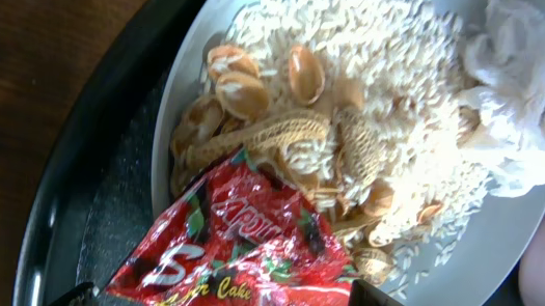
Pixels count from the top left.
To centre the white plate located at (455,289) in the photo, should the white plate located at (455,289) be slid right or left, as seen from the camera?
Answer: left
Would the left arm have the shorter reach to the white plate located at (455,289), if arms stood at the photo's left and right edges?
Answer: no
